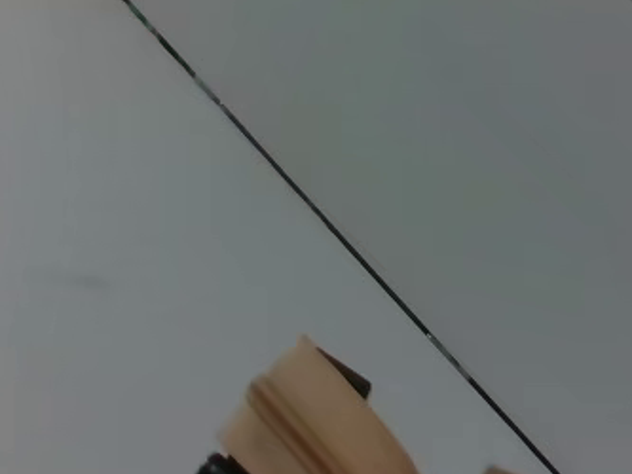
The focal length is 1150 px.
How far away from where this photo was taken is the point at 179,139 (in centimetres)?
65.9

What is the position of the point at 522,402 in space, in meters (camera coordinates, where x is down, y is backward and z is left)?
(0.094, -0.648, -0.117)

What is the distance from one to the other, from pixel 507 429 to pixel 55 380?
0.889 ft

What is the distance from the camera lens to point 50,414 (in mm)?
711

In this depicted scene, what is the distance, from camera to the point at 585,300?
62.3 centimetres

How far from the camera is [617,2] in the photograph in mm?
582

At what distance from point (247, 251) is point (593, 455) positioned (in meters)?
0.23

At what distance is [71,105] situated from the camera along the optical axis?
2.189 feet

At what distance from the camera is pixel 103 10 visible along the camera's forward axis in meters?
0.65

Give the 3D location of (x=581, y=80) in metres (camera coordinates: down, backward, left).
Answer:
(-0.083, -0.603, -0.141)

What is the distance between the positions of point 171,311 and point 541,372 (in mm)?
217

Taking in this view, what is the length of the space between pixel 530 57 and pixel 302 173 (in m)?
0.14

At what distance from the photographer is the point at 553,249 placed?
2.033 ft

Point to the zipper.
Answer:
(342, 469)

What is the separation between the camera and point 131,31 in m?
0.65
